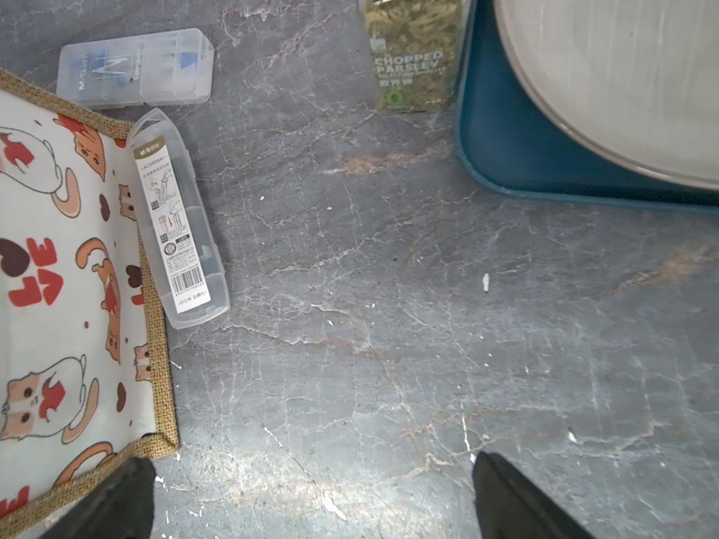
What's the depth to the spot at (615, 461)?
7.6 inches
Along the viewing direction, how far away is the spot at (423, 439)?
8.1 inches
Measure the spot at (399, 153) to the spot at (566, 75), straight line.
3.4 inches
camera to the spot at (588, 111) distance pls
7.3 inches
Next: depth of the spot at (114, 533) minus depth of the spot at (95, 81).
-6.6 inches
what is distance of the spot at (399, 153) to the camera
8.6 inches
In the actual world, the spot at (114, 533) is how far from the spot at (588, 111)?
9.1 inches
